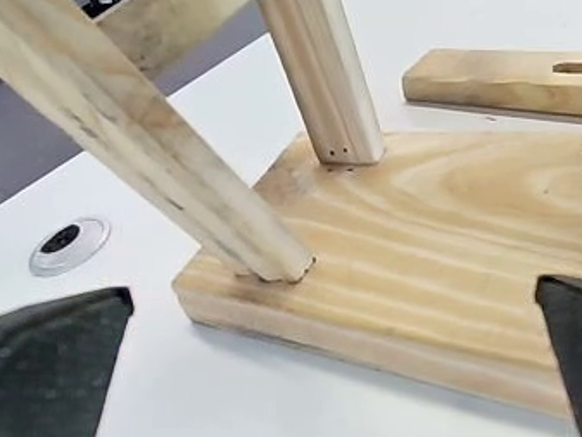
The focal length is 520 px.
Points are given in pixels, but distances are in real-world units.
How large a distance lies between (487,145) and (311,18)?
0.337 ft

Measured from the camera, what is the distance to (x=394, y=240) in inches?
8.87

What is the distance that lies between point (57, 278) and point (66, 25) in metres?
0.220

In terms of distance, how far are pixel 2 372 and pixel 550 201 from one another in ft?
0.693

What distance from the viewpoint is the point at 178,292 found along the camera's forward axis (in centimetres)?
25.1

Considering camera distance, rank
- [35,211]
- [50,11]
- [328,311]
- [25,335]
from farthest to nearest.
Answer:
[35,211] > [328,311] > [50,11] > [25,335]

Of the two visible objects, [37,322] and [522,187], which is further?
[522,187]

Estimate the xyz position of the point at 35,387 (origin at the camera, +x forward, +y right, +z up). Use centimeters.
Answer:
(6.6, -3.3, -2.2)

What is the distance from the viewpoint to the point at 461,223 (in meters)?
0.221

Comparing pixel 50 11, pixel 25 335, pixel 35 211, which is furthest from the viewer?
pixel 35 211

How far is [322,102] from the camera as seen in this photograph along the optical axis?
0.858 ft

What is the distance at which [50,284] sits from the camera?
329 millimetres

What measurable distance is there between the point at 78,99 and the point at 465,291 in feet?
0.475

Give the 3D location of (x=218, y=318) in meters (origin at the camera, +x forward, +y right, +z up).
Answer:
(0.247, -0.035, -0.048)

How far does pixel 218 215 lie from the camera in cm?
19.5

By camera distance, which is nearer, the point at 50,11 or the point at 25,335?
the point at 25,335

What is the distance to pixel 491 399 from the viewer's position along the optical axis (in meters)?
0.183

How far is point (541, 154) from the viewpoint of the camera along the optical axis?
0.241 meters

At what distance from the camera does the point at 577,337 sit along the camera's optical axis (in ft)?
0.267

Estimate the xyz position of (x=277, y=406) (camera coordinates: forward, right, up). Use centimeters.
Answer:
(21.5, -0.6, -8.0)

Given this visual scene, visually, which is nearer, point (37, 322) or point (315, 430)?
point (37, 322)

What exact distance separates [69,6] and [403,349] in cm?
15.1

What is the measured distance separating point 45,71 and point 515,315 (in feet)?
0.541
